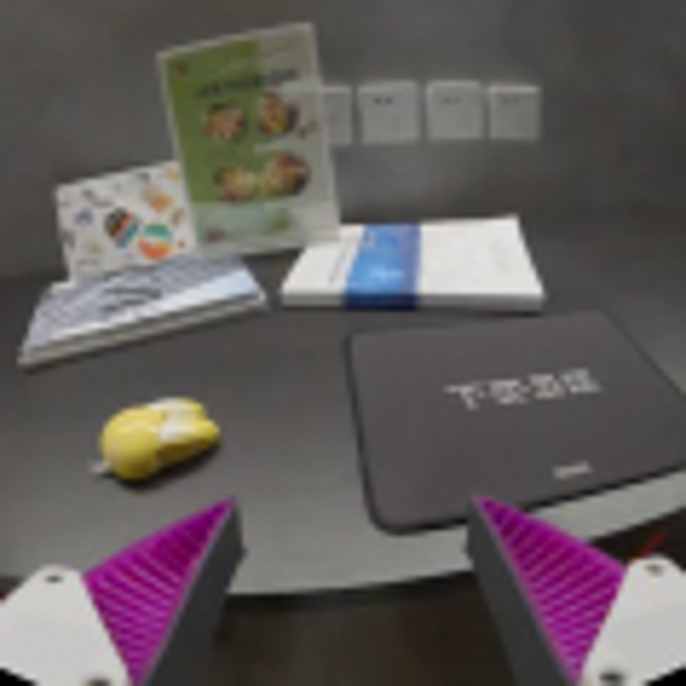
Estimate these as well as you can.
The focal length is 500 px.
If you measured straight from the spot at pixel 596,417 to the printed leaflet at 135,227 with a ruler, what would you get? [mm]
667 millimetres
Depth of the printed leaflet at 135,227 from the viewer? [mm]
711 millimetres
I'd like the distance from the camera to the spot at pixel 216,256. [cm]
71.6 centimetres
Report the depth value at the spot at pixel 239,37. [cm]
56.5 centimetres
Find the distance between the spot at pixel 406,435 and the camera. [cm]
38.2 centimetres
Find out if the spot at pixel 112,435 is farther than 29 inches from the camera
no
